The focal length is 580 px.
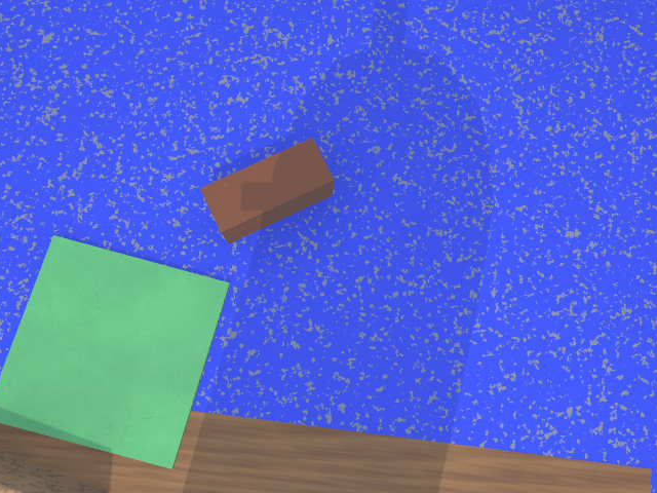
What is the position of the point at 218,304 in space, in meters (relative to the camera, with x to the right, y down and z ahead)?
(-0.061, 0.032, 0.322)

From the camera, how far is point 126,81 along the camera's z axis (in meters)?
0.350

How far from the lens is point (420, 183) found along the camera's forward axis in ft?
1.125

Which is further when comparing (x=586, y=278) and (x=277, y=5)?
(x=277, y=5)

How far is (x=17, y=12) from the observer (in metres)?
0.357

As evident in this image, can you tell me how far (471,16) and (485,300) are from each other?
180mm

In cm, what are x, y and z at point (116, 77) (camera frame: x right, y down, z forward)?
(-12.7, -10.1, 35.1)

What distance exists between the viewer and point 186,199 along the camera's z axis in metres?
0.337

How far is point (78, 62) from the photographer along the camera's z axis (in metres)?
0.352

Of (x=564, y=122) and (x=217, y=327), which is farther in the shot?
(x=564, y=122)

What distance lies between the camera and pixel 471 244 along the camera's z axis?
33.6cm

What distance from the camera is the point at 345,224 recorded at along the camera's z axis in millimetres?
337

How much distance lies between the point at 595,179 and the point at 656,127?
54mm

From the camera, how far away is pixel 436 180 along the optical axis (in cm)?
34.4

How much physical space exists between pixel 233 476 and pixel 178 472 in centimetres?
2.9

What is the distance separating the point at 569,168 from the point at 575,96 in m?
0.048

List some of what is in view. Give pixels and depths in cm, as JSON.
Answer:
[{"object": "tile", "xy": [109, 352], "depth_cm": 31.6}, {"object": "block", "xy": [269, 190], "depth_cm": 30.8}]
